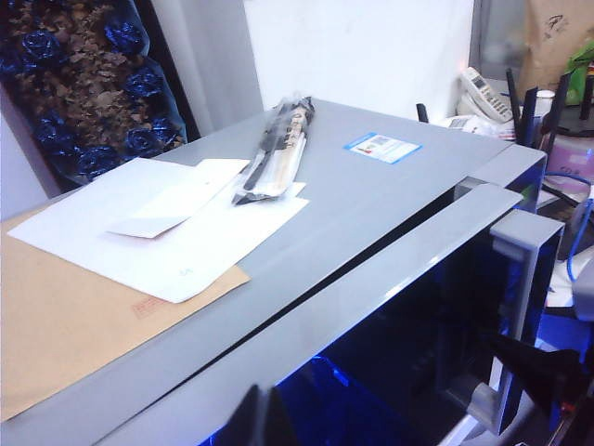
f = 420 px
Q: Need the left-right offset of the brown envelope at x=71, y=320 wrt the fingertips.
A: Left: 0.135 metres.
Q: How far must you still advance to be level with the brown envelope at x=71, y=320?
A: Roughly 0.132 metres.
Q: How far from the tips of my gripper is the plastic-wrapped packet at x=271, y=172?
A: Roughly 0.293 metres.
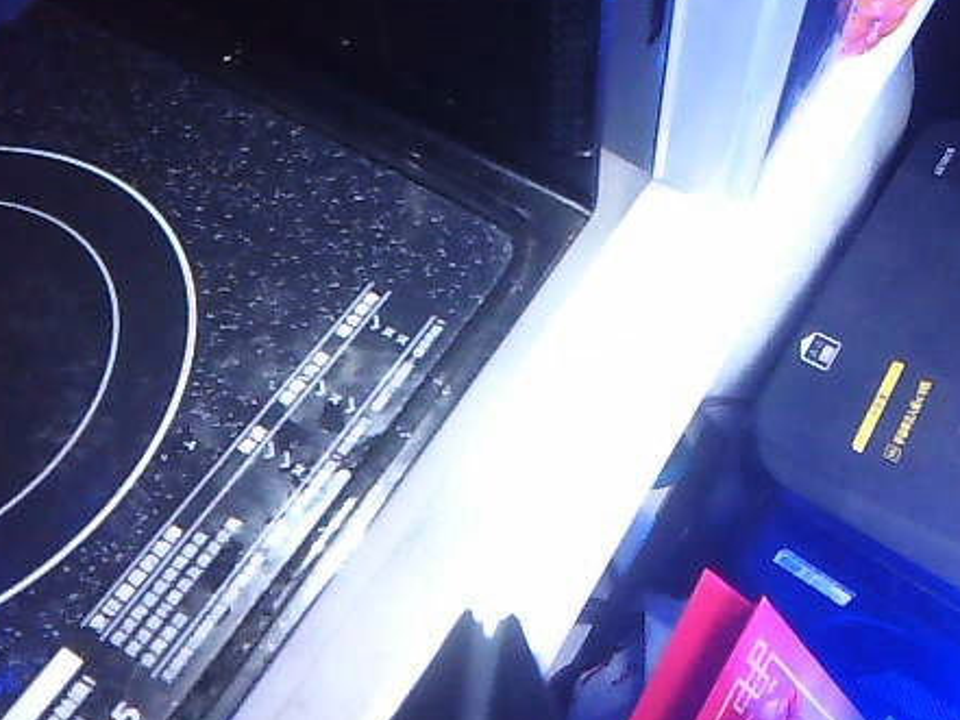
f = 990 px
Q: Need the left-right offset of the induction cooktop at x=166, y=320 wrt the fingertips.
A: Left: 0.108 metres.
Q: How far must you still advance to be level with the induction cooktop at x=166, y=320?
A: Roughly 0.163 metres.
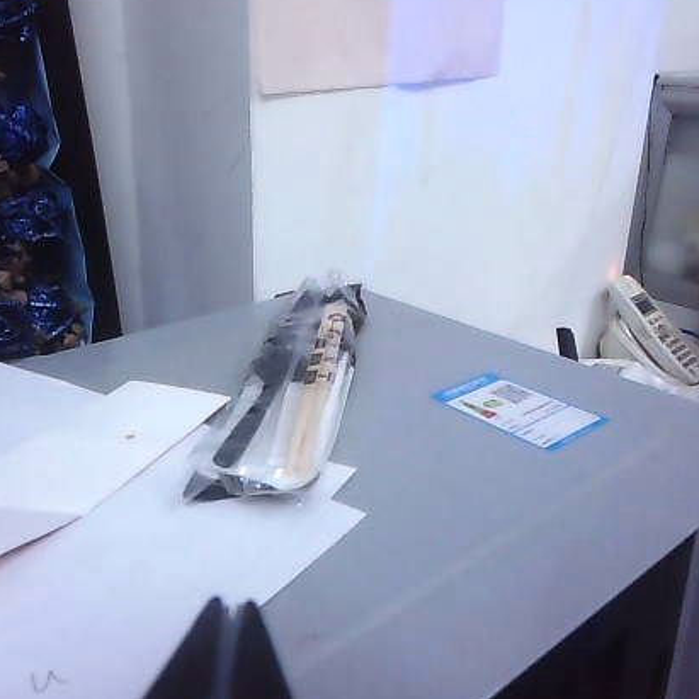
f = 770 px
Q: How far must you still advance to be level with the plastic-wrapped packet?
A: Roughly 0.168 metres.
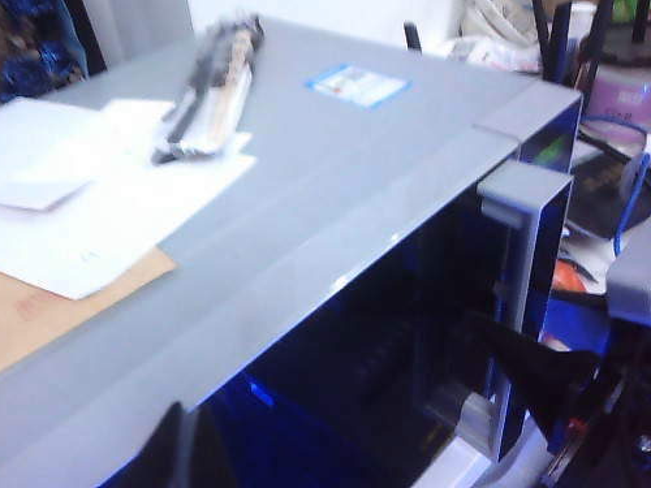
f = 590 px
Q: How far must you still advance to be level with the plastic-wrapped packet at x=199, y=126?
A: Roughly 0.283 metres.
